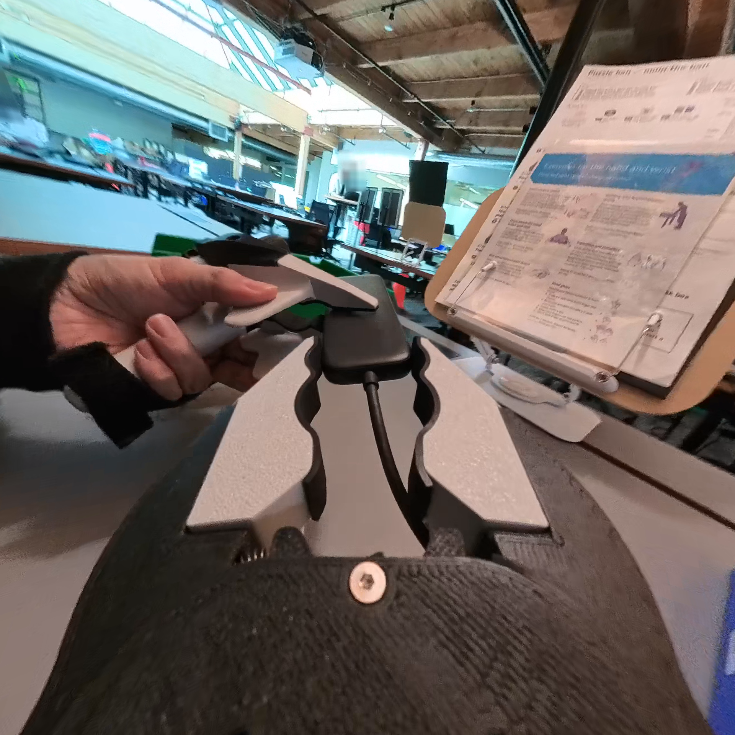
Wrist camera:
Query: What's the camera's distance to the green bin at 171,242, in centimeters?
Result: The green bin at 171,242 sits about 44.5 cm away.
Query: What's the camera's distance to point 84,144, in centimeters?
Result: Point 84,144 sits about 449.9 cm away.
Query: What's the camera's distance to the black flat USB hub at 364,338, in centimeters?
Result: The black flat USB hub at 364,338 sits about 14.6 cm away.
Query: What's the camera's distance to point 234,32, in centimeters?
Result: Point 234,32 sits about 484.9 cm away.
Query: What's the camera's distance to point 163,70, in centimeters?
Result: Point 163,70 sits about 487.8 cm away.
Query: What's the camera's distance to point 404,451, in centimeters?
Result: Point 404,451 sits about 30.2 cm away.
